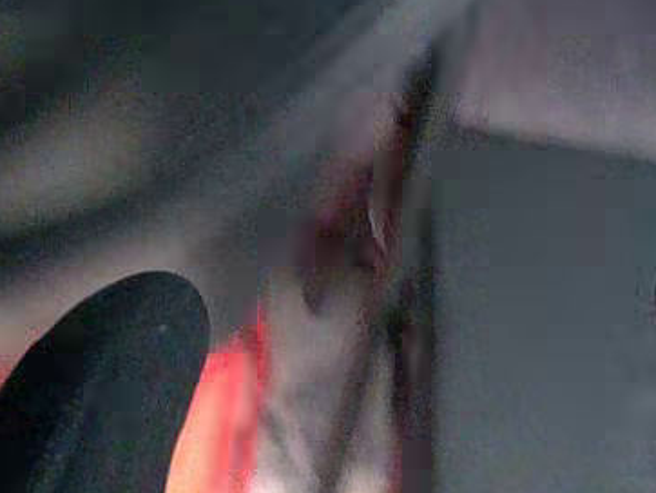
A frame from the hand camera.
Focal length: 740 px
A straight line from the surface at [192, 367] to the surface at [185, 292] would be 10 mm long.
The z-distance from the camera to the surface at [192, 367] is 96 mm.
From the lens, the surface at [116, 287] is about 95 mm away.
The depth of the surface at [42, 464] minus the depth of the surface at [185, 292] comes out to -40 mm.
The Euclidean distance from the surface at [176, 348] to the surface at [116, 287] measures 13 mm.
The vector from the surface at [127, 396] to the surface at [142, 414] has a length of 4 mm.
